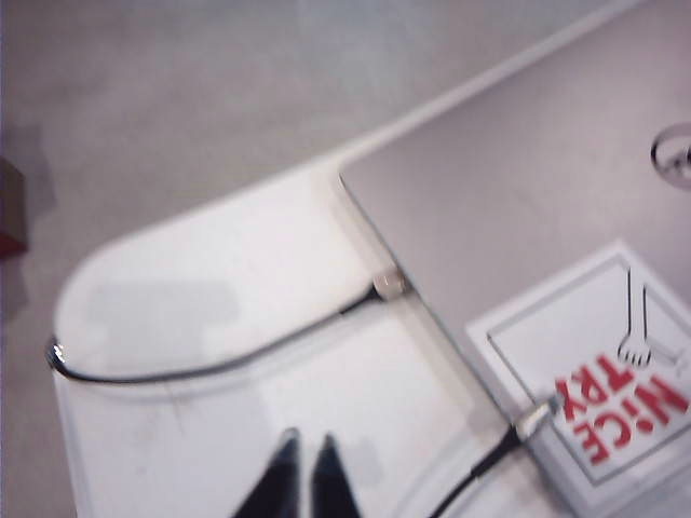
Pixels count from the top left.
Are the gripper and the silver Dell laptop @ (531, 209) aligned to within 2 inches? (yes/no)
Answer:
no
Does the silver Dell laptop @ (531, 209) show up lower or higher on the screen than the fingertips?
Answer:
higher
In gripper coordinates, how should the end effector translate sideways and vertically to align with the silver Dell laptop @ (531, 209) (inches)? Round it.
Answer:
4 inches to the right and 1 inch down
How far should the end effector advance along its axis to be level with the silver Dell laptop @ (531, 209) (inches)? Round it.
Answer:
7 inches
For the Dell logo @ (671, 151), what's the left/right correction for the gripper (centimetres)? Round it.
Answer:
18 centimetres to the right
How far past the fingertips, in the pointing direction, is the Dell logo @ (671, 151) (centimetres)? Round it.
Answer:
20 centimetres
